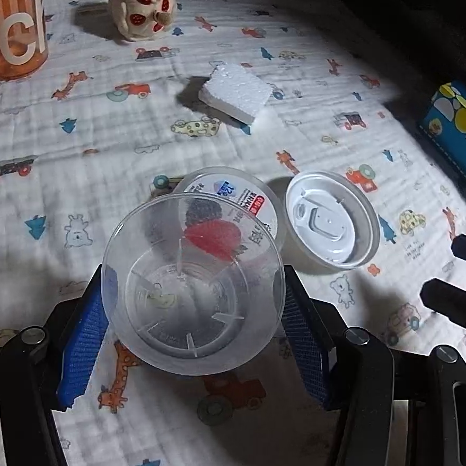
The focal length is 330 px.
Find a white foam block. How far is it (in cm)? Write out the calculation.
Position in the image: (233, 90)
Edges: (211, 75), (261, 110)
Span in pixels = sqrt((261 - 211)^2 + (110 - 75)^2) = 61 px
Physical span: about 6.0 cm
Depth = focal length * physical span / span in pixels = 330 * 6.0 / 61 = 32.5 cm
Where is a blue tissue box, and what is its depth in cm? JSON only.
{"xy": [451, 119], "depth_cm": 33.6}
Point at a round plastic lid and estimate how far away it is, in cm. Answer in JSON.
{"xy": [333, 220], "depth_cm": 26.3}
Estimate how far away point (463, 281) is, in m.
0.25
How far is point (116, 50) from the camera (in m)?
0.36
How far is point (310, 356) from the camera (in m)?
0.07
